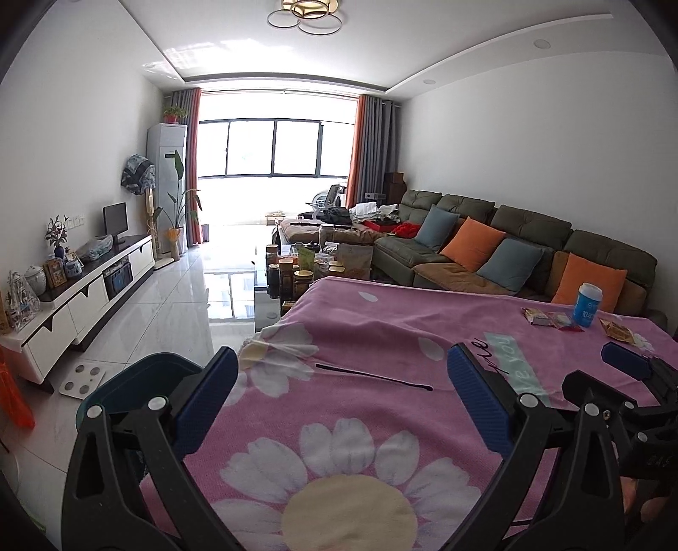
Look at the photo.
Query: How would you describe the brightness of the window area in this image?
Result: Very bright and overexposed.
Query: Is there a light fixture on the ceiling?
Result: Yes, a light fixture is mounted on the ceiling.
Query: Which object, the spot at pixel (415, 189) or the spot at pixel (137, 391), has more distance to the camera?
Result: spot at pixel (415, 189)
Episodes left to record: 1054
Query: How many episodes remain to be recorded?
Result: There are 1054 episodes left to record.
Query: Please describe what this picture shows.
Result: The picture shows a living room with a sofa, cushions, a low cabinet and a large window, viewed past dark gripper parts over a pink floral cloth.
